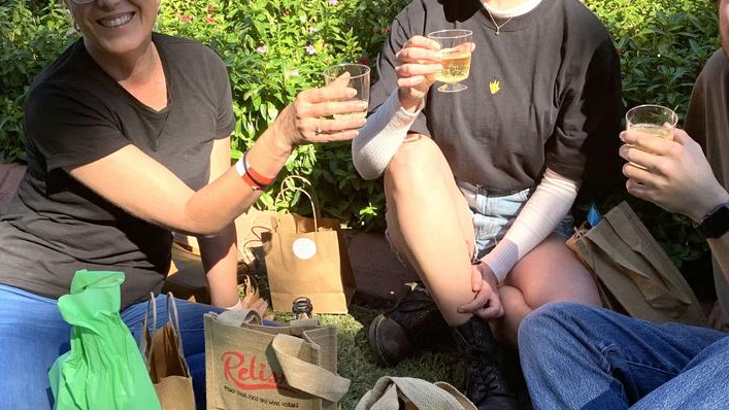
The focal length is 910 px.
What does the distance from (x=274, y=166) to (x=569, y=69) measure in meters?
1.07

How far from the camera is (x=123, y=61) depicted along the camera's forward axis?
2.70 meters

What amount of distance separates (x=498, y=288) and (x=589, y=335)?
54 centimetres

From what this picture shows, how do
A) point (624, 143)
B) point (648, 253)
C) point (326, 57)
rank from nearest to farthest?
point (624, 143) → point (648, 253) → point (326, 57)

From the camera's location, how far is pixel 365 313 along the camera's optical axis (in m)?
3.52

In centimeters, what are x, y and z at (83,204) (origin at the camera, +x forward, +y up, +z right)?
(275, 0, -84)

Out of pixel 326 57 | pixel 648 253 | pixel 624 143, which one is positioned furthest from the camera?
pixel 326 57

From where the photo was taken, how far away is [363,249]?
372 centimetres

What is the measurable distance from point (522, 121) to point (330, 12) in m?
1.44

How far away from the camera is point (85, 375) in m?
2.28

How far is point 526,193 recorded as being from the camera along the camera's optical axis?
3.03 meters

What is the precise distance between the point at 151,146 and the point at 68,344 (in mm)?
639

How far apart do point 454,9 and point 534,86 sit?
1.25 feet

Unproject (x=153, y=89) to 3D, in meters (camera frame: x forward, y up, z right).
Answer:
(2.78, 0.35, -0.64)

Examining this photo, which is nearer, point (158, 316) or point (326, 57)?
point (158, 316)

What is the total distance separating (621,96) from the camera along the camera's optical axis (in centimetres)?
286

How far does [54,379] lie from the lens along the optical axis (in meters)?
2.45

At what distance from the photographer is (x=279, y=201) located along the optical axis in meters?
3.89

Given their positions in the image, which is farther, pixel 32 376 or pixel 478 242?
pixel 478 242

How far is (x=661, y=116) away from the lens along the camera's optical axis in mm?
2084

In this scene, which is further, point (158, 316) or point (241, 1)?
point (241, 1)

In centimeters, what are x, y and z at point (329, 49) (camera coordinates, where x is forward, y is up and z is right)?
(390, 67, -15)

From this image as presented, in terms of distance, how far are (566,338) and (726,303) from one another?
552 millimetres
